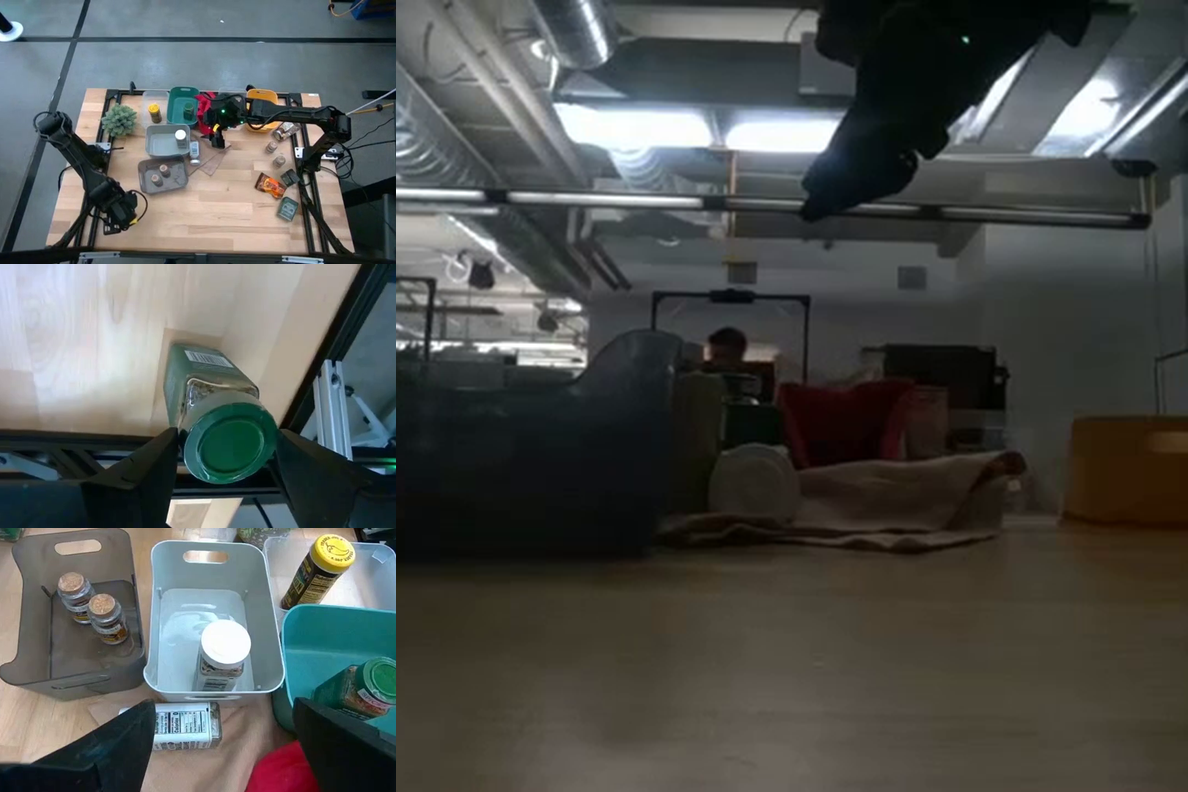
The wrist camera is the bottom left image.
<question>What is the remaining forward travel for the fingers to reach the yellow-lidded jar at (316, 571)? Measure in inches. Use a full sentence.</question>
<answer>The gripper's remaining advance to be level with the yellow-lidded jar at (316, 571) is 8.8 inches.</answer>
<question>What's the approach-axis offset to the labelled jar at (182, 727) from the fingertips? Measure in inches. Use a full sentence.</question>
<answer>The forward distance from the fingertips along the tool axis to the labelled jar at (182, 727) is 5.0 inches.</answer>
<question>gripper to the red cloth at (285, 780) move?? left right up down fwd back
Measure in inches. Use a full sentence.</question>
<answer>To touch the red cloth at (285, 780), the robot must shift its gripper 3.1 inches to the right, 5.5 inches down and 4.2 inches forward.</answer>
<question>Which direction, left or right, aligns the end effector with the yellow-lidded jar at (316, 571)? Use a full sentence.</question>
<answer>To reach the yellow-lidded jar at (316, 571), the hand has to go right.</answer>
